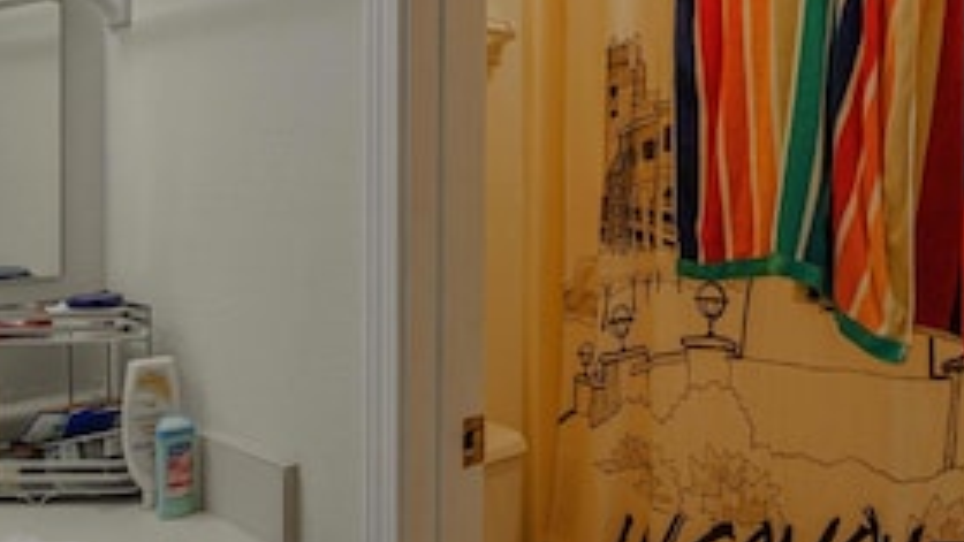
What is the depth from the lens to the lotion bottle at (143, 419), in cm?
135.8
